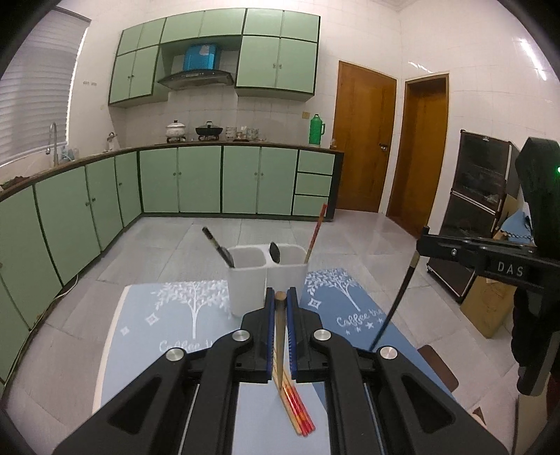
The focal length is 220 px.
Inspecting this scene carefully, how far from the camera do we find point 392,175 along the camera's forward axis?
8.499ft

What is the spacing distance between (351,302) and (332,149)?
76.73 inches

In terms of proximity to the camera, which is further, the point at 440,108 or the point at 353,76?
the point at 353,76

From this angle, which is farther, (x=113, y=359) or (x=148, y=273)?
(x=148, y=273)

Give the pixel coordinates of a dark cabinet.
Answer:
[480, 196]

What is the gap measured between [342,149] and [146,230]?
2421mm

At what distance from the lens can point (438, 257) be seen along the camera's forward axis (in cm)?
14.3

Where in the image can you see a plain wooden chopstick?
[280,343]

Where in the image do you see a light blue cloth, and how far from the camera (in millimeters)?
(158,333), 320 millimeters

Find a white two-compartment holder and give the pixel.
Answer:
(249, 280)

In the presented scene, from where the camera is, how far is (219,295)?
44.2cm

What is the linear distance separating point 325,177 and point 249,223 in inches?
35.07

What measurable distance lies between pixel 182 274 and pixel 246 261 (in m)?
1.068

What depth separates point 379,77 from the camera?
2033 mm

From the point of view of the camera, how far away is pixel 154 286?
429 mm

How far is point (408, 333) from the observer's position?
956mm

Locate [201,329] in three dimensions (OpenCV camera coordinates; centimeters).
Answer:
(-14.3, 16.8, 34.9)

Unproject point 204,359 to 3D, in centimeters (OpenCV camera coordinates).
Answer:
(-2.9, 4.7, 7.0)

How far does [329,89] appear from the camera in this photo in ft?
6.925

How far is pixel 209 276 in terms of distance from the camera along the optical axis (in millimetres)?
1296

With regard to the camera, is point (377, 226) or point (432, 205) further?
point (377, 226)
